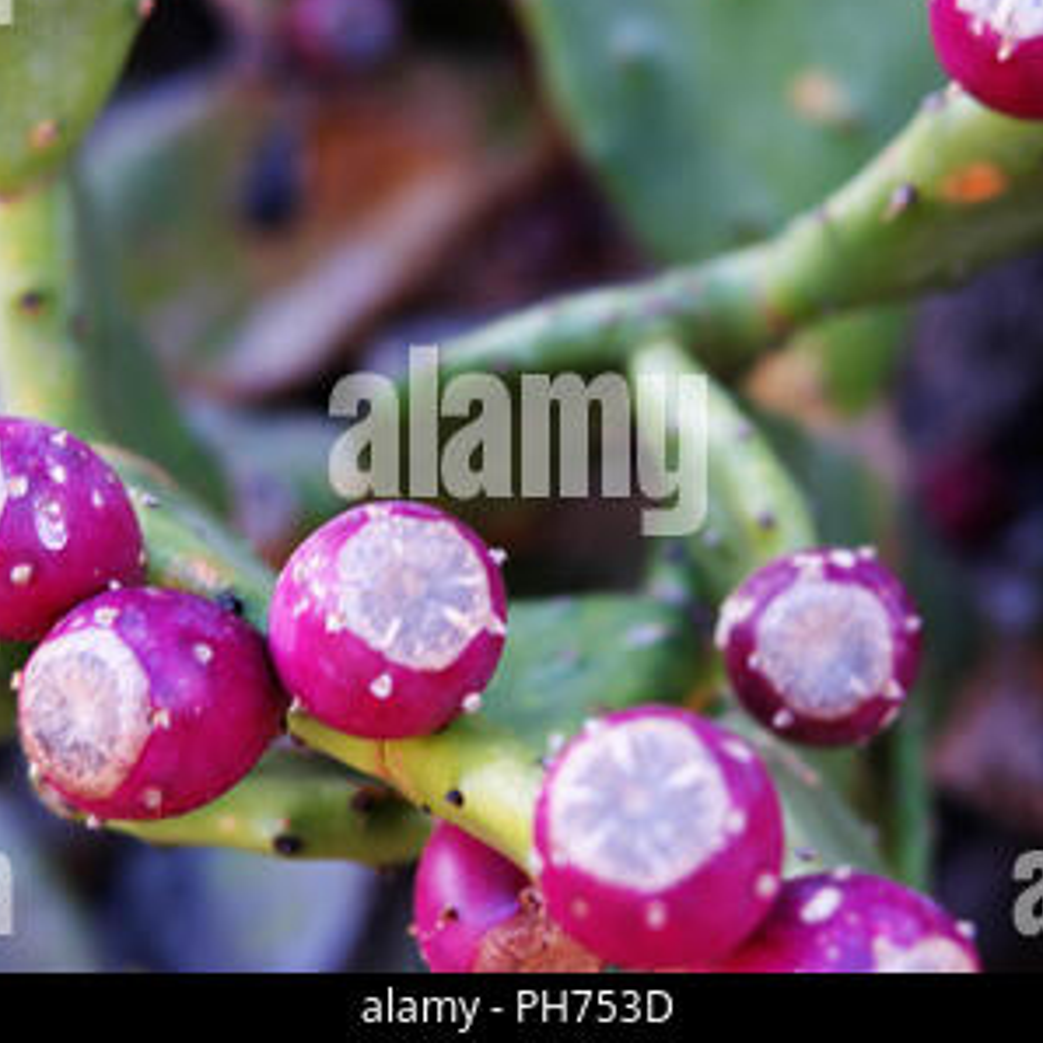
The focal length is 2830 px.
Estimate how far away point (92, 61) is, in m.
0.55
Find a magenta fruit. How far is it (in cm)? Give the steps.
Location: (145, 705)
Endpoints: (22, 736), (267, 673)
Span in the image = √((267 - 22)² + (736 - 673)²) = 253 px
True span ≈ 3.8 cm
Depth = focal length × true span / span in the image = 2830 × 3.8 / 253 = 42.5 cm
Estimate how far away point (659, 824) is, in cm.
39.1
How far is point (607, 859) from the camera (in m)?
0.39
